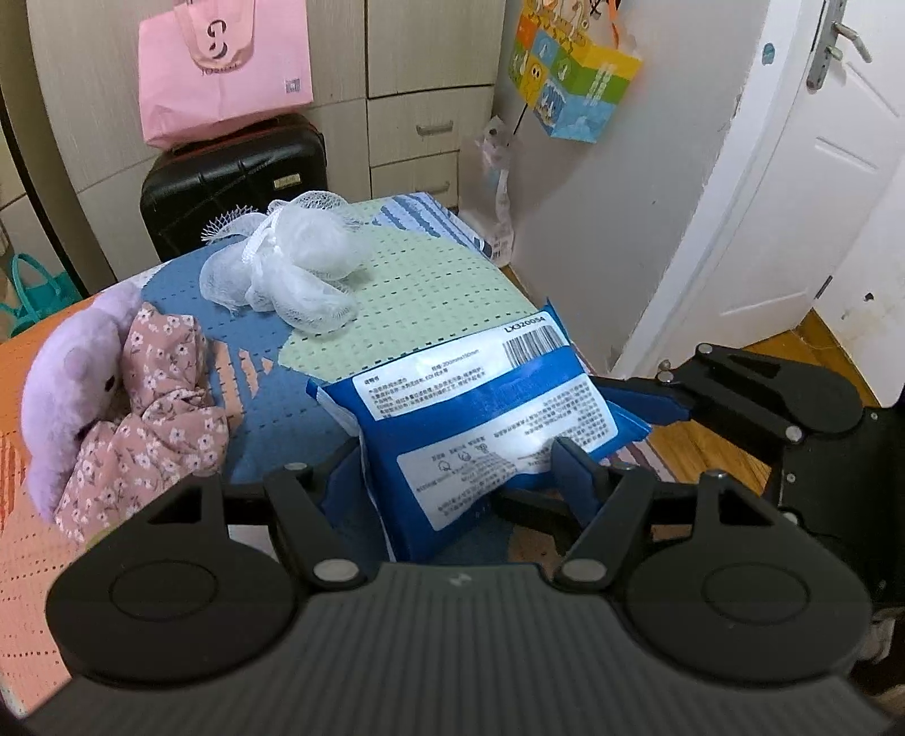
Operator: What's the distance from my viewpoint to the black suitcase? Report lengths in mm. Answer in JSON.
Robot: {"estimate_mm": 560}
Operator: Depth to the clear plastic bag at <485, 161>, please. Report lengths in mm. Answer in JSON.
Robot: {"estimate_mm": 971}
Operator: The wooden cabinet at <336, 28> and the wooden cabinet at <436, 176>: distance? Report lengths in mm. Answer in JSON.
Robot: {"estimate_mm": 498}
